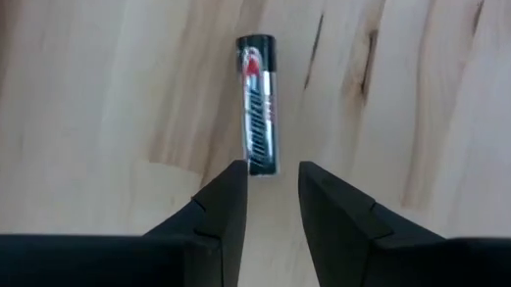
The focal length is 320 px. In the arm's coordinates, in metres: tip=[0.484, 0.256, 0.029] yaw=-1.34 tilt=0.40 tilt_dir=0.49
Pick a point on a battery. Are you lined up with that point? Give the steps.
Battery: at (255, 45)
Going straight down, the gripper lands at: (276, 175)
Error right in the picture ≈ -0.007 m
Error up in the picture ≈ 0.046 m
Picture right, in the arm's axes = (cos(yaw), sin(yaw)) = (cos(-1.34), sin(-1.34)) = (0.229, -0.973)
Picture up, in the arm's axes = (-sin(yaw), cos(yaw)) = (0.973, 0.229)
Move = error right × picture right + error up × picture up = -0.007 × (0.229, -0.973) + 0.046 × (0.973, 0.229) = (0.043, 0.017) m
Goal = tip + move = (0.484, 0.256) + (0.043, 0.017) = (0.527, 0.273) m
Distance to move = √(0.043² + 0.017²) = 0.046 m
Lined up (within 0.02 m)? 0.046 ≥ 0.02, so no
